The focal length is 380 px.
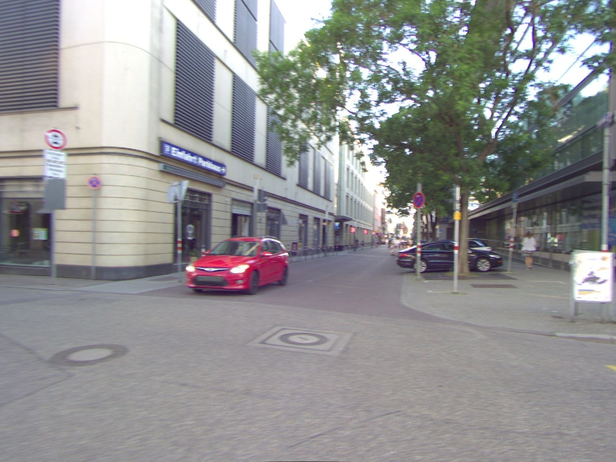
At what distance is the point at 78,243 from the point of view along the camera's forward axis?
12839 mm

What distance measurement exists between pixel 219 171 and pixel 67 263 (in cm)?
782

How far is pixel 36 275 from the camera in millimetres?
13137

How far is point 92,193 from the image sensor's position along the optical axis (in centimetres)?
1258

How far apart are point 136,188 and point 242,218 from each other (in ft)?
31.0

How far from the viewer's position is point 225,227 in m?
19.4

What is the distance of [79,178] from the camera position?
12841 millimetres

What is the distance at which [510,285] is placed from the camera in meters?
11.2

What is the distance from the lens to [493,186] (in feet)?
51.7

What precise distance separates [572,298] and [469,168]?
7186 millimetres

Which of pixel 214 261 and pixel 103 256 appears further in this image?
pixel 103 256

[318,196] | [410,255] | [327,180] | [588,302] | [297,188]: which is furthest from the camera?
[327,180]

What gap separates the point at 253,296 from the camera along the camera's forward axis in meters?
9.13

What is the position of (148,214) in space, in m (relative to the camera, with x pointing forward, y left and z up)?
(13.61, 5.75, 0.58)

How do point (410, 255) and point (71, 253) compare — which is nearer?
point (71, 253)

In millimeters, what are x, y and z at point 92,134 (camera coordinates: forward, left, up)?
(12458, 7064, 3049)

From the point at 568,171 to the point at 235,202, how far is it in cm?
1646

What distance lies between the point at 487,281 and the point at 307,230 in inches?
936

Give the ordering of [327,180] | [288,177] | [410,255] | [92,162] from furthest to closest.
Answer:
[327,180] > [288,177] > [410,255] > [92,162]

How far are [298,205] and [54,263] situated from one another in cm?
2110

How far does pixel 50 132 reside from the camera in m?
11.2

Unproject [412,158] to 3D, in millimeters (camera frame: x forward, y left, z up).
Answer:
(14252, -3902, 2625)

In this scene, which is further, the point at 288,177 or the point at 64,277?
the point at 288,177
